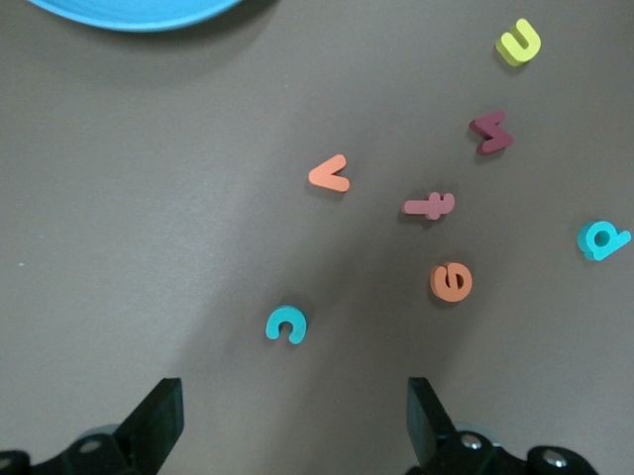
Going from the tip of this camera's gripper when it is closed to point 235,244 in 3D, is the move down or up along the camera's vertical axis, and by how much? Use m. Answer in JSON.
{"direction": "up", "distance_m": 0.060}

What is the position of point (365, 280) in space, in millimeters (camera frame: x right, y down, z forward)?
(29, 25, 246)

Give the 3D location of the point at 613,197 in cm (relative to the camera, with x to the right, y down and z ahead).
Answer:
(20.5, -3.1, 26.5)

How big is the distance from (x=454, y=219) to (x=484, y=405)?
5.01 inches

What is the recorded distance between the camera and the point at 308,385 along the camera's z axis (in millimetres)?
243

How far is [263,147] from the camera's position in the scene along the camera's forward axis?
237 mm

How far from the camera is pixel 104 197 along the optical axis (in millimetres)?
227

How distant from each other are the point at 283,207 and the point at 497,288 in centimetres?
15.2

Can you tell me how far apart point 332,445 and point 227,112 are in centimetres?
22.0

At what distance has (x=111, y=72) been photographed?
0.741 ft

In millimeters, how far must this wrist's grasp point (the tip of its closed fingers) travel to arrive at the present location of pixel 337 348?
83

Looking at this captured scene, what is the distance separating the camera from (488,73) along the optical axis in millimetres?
253

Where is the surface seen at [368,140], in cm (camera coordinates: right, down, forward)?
(3.1, -6.5, 24.4)

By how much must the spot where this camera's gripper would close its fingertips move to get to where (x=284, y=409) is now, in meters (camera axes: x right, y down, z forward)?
(-0.012, 0.043, 0.077)

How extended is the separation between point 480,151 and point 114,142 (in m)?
0.23

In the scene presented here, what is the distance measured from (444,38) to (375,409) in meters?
0.25

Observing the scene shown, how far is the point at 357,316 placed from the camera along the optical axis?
24.6 cm

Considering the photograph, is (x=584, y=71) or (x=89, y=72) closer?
(x=89, y=72)

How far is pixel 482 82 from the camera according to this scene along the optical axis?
25.3cm

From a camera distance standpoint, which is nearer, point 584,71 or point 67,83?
point 67,83

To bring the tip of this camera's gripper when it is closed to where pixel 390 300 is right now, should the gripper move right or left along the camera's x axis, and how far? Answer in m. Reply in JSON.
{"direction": "right", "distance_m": 0.056}

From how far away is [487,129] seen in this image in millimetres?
246

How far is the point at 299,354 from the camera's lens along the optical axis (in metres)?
0.24

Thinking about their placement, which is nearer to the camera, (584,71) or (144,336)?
(144,336)

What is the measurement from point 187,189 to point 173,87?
2.44 inches
